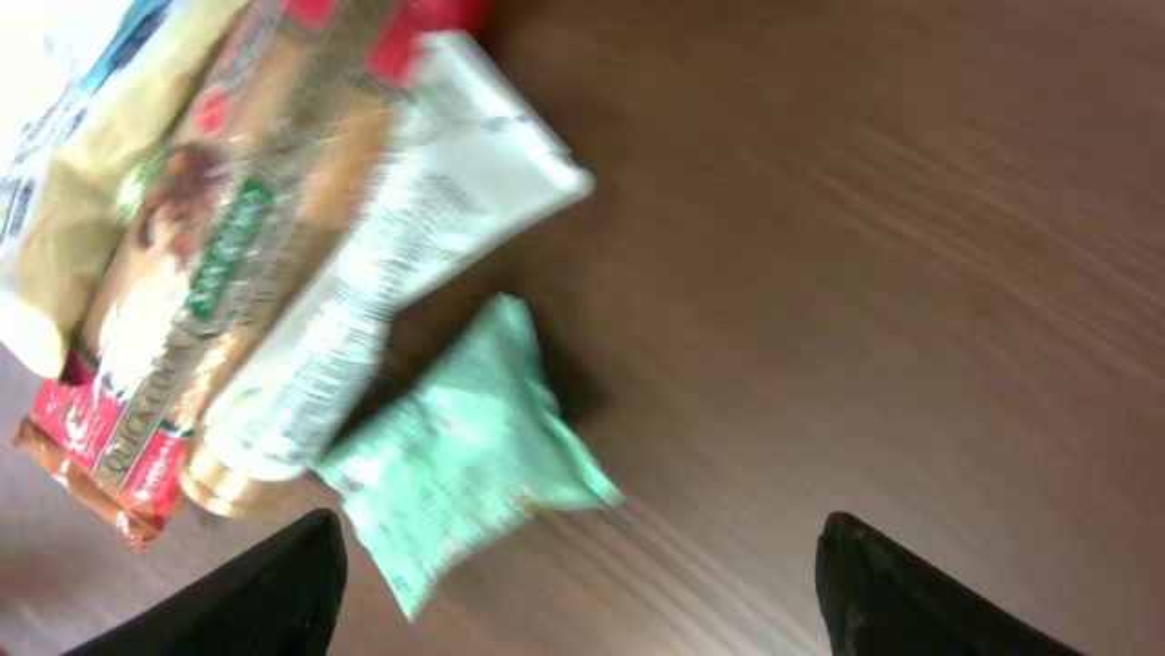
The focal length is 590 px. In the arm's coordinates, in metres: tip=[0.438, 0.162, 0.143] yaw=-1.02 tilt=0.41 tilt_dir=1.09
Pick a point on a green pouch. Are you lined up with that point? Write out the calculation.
Green pouch: pixel (466, 458)
Spot straight below the gripper: (659, 382)
Gap right in the picture ~ -0.071 m
Gap up in the picture ~ -0.027 m
Picture right, in the arm's axes = (cos(yaw), sin(yaw)) = (cos(-1.02), sin(-1.02)) = (0.523, -0.852)
Picture up, in the arm's axes = (-sin(yaw), cos(yaw)) = (0.852, 0.523)
Move = gap right * picture right + gap up * picture up = -0.071 * (0.523, -0.852) + (-0.027) * (0.852, 0.523) = (-0.060, 0.046) m
Target = tip + move = (0.438, 0.162) + (-0.060, 0.046) = (0.378, 0.208) m
Distance to move = sqrt((-0.060)**2 + 0.046**2) = 0.076 m
Lined up (within 0.02 m)? 0.076 >= 0.02, so no
